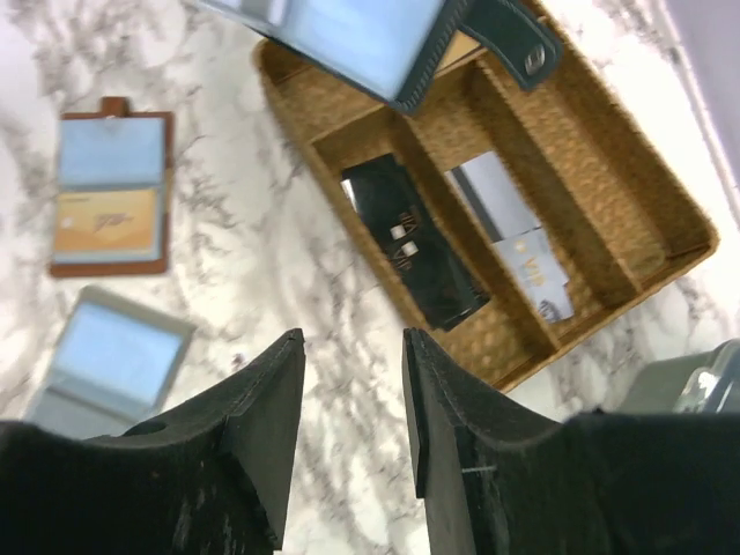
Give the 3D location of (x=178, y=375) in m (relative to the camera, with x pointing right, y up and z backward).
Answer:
(-0.170, -0.082, -0.392)

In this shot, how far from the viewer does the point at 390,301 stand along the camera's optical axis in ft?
1.348

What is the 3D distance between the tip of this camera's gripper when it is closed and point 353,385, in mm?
259

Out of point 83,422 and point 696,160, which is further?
point 696,160

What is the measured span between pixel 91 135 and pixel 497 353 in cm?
42.0

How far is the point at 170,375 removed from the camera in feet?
1.264

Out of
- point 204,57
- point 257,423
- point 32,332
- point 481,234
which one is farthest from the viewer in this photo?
point 204,57

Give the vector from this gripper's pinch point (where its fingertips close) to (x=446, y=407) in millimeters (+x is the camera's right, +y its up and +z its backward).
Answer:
(19, -4, 66)

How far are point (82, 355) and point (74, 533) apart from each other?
406mm

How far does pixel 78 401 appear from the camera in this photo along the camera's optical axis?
0.375m

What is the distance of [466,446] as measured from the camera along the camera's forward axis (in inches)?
2.39

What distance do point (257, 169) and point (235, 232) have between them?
6.5 cm

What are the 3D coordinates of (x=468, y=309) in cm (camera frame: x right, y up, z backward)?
(8.6, -2.6, -40.9)

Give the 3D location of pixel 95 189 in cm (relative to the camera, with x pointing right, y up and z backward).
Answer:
(-25.2, 8.3, -40.7)

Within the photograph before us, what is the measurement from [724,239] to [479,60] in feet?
0.978

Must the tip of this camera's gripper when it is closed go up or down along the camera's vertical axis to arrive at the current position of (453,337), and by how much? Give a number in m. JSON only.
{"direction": "down", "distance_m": 0.031}

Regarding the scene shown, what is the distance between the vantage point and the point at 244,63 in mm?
448

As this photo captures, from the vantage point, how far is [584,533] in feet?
0.109

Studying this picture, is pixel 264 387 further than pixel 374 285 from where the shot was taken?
No

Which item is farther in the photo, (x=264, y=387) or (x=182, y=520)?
(x=264, y=387)

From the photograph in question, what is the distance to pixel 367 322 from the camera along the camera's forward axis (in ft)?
1.337

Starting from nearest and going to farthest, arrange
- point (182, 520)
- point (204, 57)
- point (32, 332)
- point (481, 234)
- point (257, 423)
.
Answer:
point (182, 520), point (257, 423), point (481, 234), point (32, 332), point (204, 57)

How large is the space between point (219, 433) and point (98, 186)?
41.9 centimetres

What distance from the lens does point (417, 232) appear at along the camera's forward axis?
419mm

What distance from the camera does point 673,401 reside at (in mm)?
322

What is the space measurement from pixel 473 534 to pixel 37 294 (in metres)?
0.461

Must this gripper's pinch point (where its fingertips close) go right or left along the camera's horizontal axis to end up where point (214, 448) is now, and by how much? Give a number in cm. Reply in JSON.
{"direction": "left", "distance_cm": 1.8}
